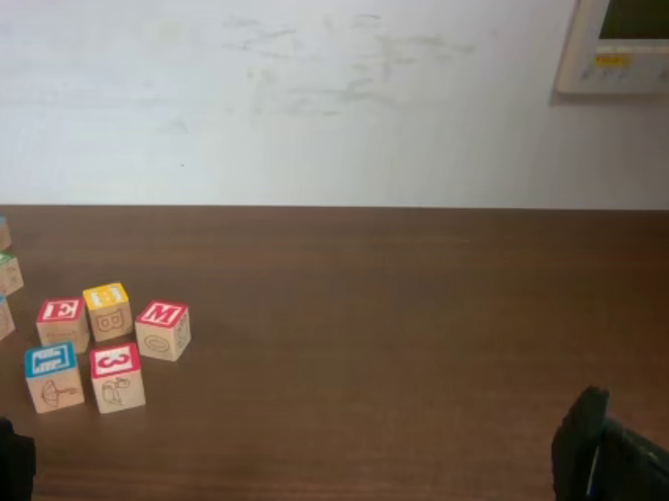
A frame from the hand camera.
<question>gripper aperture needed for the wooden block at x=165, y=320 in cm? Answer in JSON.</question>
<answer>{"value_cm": 3.7}</answer>
